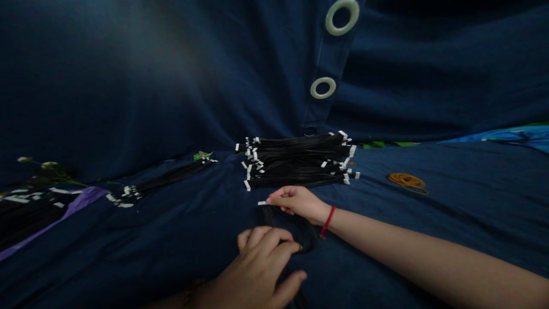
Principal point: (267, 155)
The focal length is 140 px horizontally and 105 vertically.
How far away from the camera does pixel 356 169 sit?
0.410m

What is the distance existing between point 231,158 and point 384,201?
19.50 inches

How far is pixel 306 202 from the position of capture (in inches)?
9.78

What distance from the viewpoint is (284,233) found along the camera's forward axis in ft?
0.678

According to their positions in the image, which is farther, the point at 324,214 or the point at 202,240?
the point at 202,240

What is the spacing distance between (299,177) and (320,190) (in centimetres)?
6.6

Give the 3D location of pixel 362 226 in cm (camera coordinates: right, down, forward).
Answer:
(14.0, 13.9, 20.0)

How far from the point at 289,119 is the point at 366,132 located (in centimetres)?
30.0

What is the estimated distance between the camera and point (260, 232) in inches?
8.01

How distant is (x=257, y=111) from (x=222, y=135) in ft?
0.617

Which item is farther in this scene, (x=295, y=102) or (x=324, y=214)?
(x=295, y=102)

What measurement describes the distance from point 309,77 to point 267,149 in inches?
11.74

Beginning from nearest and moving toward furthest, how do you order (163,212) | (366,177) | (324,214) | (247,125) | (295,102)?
1. (324,214)
2. (163,212)
3. (366,177)
4. (295,102)
5. (247,125)

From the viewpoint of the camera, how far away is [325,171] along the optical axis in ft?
1.239

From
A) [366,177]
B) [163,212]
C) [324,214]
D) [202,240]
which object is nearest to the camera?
[324,214]

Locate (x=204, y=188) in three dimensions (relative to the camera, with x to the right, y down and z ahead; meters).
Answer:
(-0.186, 0.129, 0.405)

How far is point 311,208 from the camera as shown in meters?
0.238

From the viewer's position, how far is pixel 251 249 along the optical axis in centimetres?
18.5

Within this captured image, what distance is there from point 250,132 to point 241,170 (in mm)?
190

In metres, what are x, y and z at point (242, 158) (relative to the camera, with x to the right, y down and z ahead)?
(-0.103, 0.013, 0.556)

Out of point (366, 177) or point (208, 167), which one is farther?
point (208, 167)

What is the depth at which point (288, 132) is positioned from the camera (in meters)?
0.515

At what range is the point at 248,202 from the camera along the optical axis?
1.087 feet
